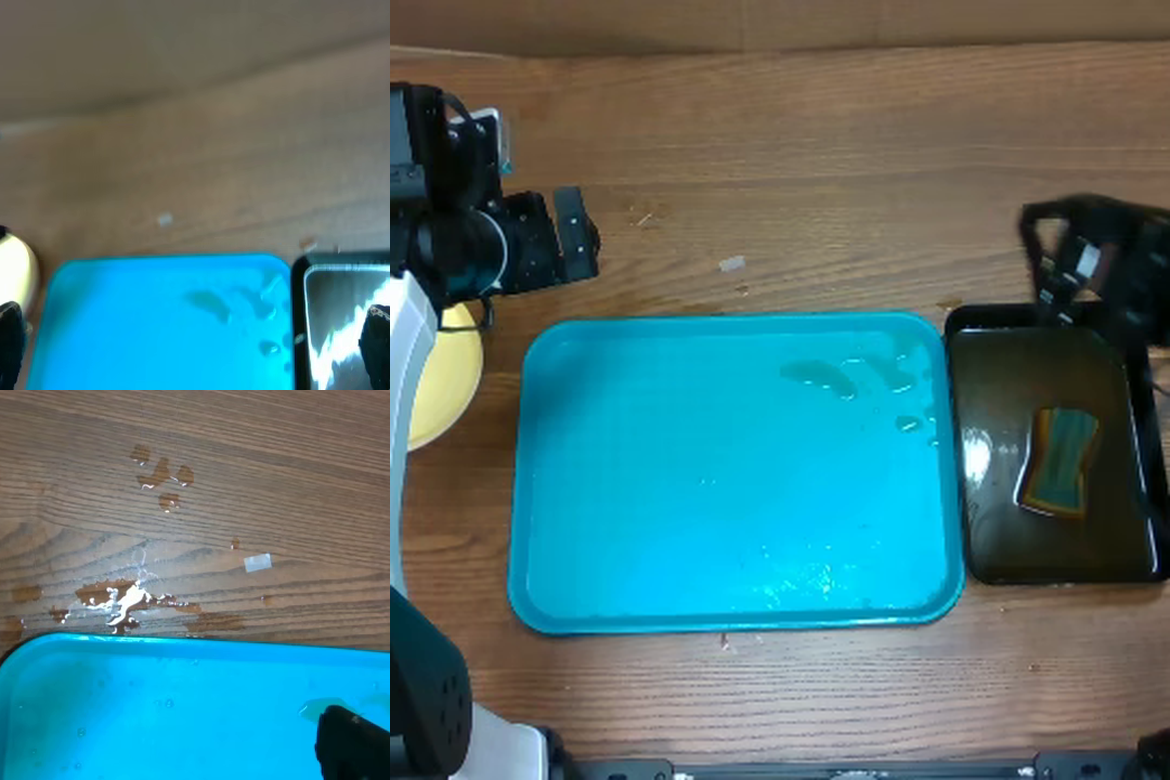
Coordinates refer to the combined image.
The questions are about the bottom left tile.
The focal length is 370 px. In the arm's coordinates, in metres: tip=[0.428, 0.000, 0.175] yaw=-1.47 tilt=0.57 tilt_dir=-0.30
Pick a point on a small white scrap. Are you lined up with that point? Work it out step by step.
Small white scrap: at (258, 564)
Spot straight below the gripper: (81, 655)
Offset right in the image ≈ 0.148 m
Offset up in the image ≈ 0.073 m
Image right, in the arm's axes = (cos(yaw), sin(yaw)) = (cos(-1.47), sin(-1.47)) = (0.101, -0.995)
Image up, in the arm's axes = (-sin(yaw), cos(yaw)) = (0.995, 0.101)
Move = offset right * image right + offset up * image up = 0.148 * (0.101, -0.995) + 0.073 * (0.995, 0.101) = (0.088, -0.140) m
Goal = tip + move = (0.428, 0.000) + (0.088, -0.140) = (0.516, -0.140) m
Distance to move = sqrt(0.088^2 + (-0.140)^2) = 0.165 m
Lined up (within 0.02 m)? 0.165 >= 0.02, so no
